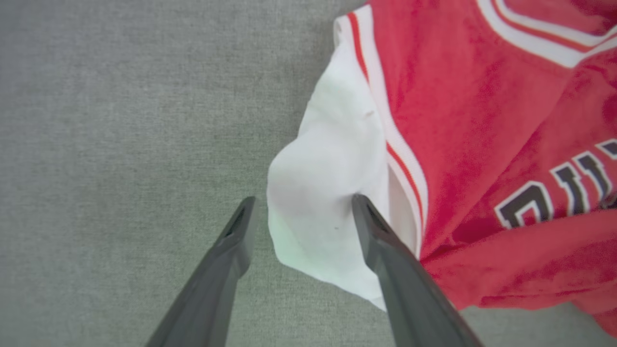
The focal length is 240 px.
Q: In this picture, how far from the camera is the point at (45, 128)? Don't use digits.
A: one hundred twenty-seven millimetres
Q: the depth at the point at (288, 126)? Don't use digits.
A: one hundred twenty-six millimetres
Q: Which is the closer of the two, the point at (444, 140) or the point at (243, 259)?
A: the point at (243, 259)
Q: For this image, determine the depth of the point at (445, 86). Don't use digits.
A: one hundred twenty-two millimetres
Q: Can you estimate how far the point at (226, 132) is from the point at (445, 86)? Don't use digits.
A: one hundred eighteen millimetres
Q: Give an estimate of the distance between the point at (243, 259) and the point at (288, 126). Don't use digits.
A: seventy-one millimetres
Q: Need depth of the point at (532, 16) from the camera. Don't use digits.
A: one hundred nineteen millimetres
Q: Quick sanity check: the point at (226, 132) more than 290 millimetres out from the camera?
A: no
